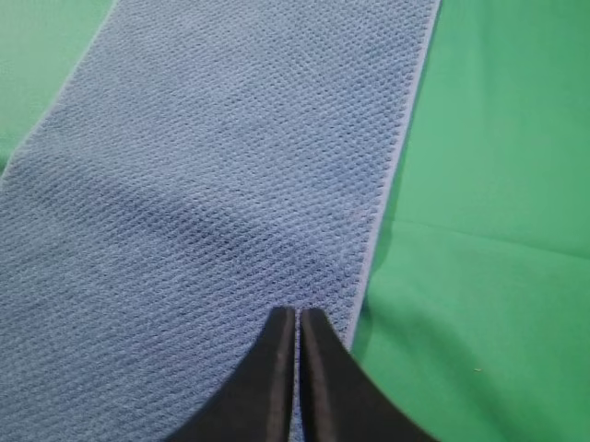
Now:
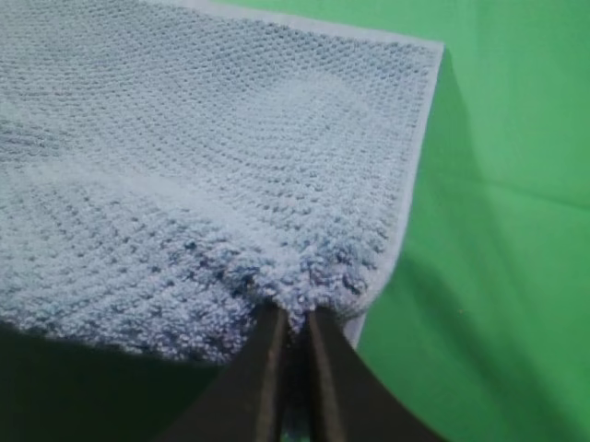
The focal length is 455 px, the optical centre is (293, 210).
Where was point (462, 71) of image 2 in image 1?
[470, 133]
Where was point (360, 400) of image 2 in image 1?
on the gripper
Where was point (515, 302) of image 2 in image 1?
[535, 357]
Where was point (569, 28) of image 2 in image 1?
[575, 84]
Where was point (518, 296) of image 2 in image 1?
[538, 351]
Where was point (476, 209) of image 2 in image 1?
[490, 264]
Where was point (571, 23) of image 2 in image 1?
[577, 79]
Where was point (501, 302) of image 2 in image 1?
[521, 357]
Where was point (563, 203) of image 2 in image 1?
[579, 256]
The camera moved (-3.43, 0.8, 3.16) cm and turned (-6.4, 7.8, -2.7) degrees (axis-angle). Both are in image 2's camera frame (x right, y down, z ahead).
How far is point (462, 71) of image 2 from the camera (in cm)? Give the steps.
Same point in image 1: (470, 133)
Lens distortion: small
Corrected for the turn = (470, 133) rotated by (6.4, -7.8, 2.7) degrees = (410, 91)
Disparity in x = 410 - 462 = -52 px
Pixels from centre = 410 - 293 = 117 px
Depth = (focal length × move right - pixels from centre × move ahead) / disparity = (455 × (-3.43) - 117 × 3.16) / (-52) = (-1560.65 - 369.72) / (-52) = -1930.37 / (-52) = 37.1 cm
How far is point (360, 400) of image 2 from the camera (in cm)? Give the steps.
Same point in image 1: it moves with the camera, so can't triangulate
Depth ≈ 7.8 cm
